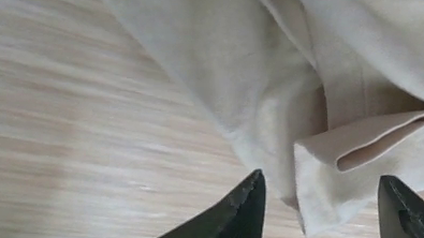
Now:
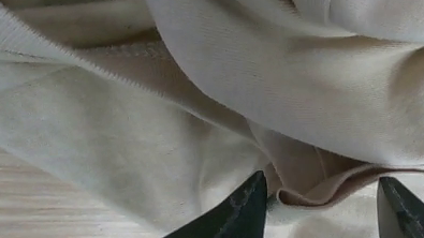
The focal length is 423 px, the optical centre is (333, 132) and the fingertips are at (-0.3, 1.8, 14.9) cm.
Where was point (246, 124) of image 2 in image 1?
[311, 45]
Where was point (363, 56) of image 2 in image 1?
[419, 0]
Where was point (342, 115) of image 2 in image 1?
[394, 47]
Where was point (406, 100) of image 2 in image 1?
out of view
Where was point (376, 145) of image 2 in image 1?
[415, 79]
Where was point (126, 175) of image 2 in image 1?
[204, 69]
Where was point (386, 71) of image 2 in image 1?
out of view
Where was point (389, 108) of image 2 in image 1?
out of view
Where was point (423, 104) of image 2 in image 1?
out of view
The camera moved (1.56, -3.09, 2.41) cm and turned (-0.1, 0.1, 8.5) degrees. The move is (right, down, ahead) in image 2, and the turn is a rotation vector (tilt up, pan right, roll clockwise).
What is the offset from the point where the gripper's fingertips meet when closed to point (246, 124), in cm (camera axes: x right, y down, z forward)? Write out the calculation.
In image 1: (311, 45)
Lens distortion: small
Without the rotation = (311, 45) rotated by (0.1, -0.1, -8.5) degrees = (298, 48)
Shift in y = 48 - 124 = -76 px
Pixels from centre = 48 - 132 = -84 px
Depth = (focal length × move down - pixels from centre × move ahead) / shift = (423 × (-3.09) - (-84) × 2.41) / (-76) = (-1307.07 - (-202.44)) / (-76) = -1104.63 / (-76) = 14.5 cm
Right of the camera = (x - centre x) × depth / focal length = (246 - 333) × 14.5 / 423 = -3.0 cm
Down from the camera = (y - centre y) × depth / focal length = (124 - 132) × 14.5 / 423 = -0.3 cm
From the fingertips = (right, down, depth) - fingertips = (-3.0, -0.3, 14.5) - (-0.3, 1.8, 14.9) = (-2.7, -2.1, -0.4) cm
Between the fingers? maybe
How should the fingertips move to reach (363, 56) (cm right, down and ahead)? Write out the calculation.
In image 1: (419, 0)
Lens distortion: small
Without the rotation = (419, 0) rotated by (0.1, -0.1, -8.5) degrees = (398, -12)
Shift in y = -12 - 56 = -68 px
Pixels from centre = -12 - 132 = -144 px
Depth = (focal length × move down - pixels from centre × move ahead) / shift = (423 × (-3.09) - (-144) × 2.41) / (-68) = (-1307.07 - (-347.04)) / (-68) = -960.03 / (-68) = 14.1 cm
Right of the camera = (x - centre x) × depth / focal length = (363 - 333) × 14.1 / 423 = 1.0 cm
Down from the camera = (y - centre y) × depth / focal length = (56 - 132) × 14.1 / 423 = -2.5 cm
From the fingertips = (right, down, depth) - fingertips = (1.0, -2.5, 14.1) - (-0.3, 1.8, 14.9) = (1.3, -4.3, -0.8) cm
Between the fingers? no
